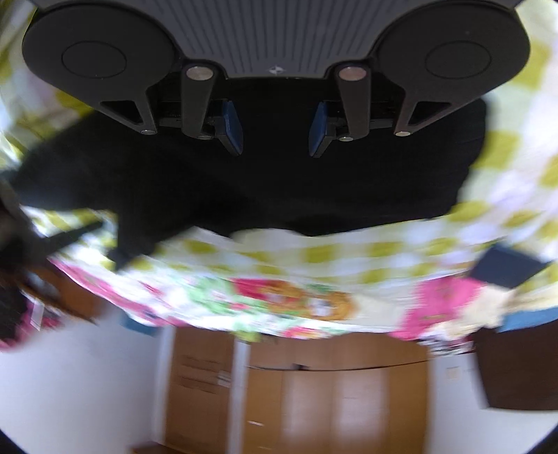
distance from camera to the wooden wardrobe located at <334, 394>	67.5 inches
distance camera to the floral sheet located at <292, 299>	26.4 inches
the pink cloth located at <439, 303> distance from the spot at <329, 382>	64.7 inches
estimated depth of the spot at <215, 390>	92.3 inches
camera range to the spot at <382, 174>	9.2 inches
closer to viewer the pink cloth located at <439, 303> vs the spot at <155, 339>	the pink cloth located at <439, 303>
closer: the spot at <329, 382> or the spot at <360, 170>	the spot at <360, 170>
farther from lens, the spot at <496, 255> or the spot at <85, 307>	the spot at <85, 307>
